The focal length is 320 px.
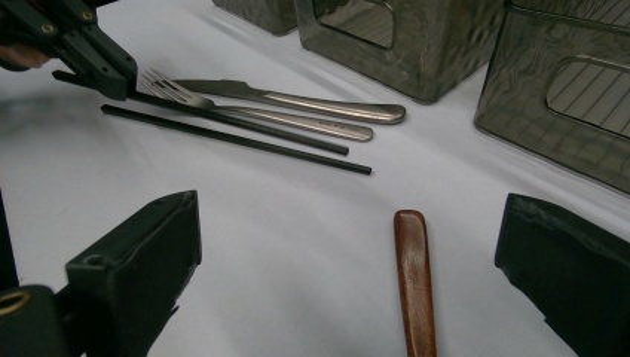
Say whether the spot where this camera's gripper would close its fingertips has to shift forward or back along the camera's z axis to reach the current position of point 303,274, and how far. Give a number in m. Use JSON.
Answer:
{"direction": "forward", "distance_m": 0.046}

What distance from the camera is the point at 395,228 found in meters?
0.164

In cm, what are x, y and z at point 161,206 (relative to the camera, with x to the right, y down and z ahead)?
(-3.6, 0.6, 7.5)

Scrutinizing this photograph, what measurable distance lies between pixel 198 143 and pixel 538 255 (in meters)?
0.216

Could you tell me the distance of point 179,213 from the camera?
0.073 m

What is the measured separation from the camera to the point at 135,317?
0.198ft

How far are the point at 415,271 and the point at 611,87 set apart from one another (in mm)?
200

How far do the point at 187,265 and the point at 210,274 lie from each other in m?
0.096

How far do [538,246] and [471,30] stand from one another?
0.183 m

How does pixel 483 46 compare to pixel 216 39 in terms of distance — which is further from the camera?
pixel 216 39

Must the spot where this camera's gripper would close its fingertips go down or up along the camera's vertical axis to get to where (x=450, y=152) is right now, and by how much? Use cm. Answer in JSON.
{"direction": "up", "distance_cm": 2.3}

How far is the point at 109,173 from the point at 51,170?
52 mm

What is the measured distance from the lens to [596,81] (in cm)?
22.3

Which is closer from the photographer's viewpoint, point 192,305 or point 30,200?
point 192,305

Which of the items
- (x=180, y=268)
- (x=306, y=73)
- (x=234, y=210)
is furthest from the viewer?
(x=306, y=73)

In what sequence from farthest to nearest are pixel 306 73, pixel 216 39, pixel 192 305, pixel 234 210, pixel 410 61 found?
pixel 216 39 → pixel 306 73 → pixel 410 61 → pixel 234 210 → pixel 192 305

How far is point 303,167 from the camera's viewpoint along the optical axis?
0.674 ft

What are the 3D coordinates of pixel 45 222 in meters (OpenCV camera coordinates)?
(-0.172, 0.028, 0.204)

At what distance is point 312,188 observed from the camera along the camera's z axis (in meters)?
0.194

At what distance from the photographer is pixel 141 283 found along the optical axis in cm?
6.2

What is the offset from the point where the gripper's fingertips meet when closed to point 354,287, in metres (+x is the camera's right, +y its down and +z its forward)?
(0.010, 0.044, 0.038)

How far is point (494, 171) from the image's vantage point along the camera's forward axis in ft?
0.602

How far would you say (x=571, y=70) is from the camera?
0.769 ft

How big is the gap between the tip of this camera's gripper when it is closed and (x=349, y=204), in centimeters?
7.1

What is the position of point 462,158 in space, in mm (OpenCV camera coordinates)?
(89, -12, 193)

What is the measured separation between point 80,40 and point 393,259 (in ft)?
0.713

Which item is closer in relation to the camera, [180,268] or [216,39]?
[180,268]
